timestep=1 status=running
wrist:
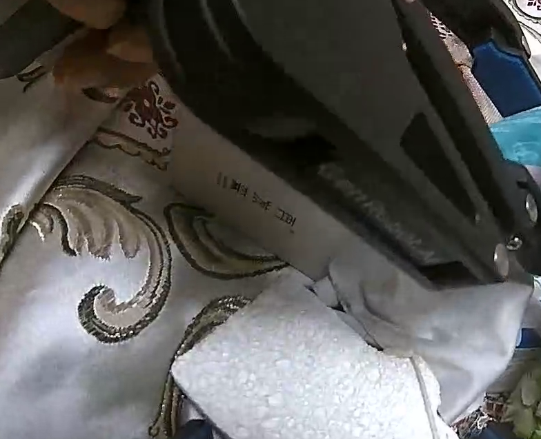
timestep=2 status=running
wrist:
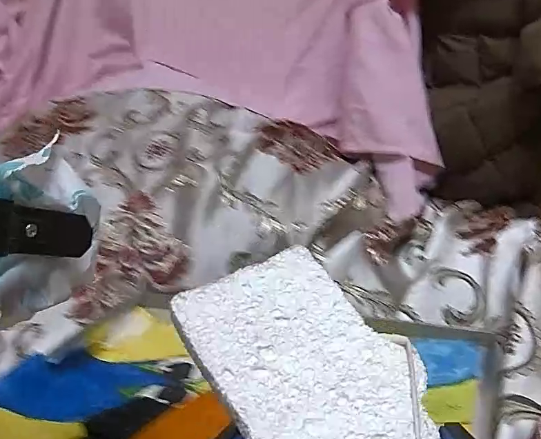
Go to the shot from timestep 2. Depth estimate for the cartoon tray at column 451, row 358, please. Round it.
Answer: 37 cm.
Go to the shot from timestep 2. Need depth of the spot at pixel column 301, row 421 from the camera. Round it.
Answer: 12 cm.
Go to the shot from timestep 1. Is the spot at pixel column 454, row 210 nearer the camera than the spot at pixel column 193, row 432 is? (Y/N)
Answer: Y.
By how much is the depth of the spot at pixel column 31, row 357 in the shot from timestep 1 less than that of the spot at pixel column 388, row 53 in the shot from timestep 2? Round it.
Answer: 55 cm.
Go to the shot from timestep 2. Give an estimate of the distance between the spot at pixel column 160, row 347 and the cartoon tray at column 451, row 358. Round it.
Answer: 26 cm.
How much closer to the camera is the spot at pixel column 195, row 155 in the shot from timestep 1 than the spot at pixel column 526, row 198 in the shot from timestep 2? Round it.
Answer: 42 cm.
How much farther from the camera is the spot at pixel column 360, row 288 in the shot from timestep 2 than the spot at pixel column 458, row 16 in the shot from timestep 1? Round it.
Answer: 36 cm.
